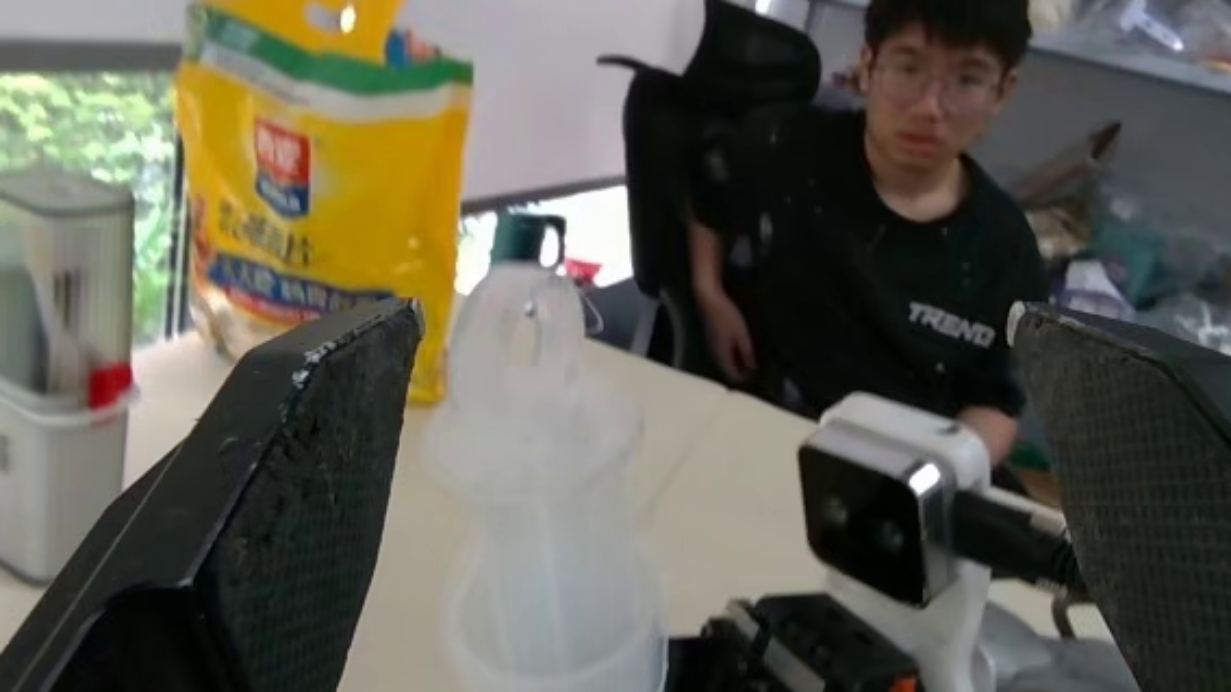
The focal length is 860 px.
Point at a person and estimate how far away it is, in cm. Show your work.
Location: (921, 250)
Edges: (686, 227), (1018, 205)
Apparent size = √((1018 − 686)² + (227 − 205)²) = 333 px
Actual size ≈ 43.7 cm
Depth = focal length × actual size / apparent size = 860 × 43.7 / 333 = 112.9 cm
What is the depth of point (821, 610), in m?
0.230
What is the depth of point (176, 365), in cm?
59.5
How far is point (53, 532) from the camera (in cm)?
38.8
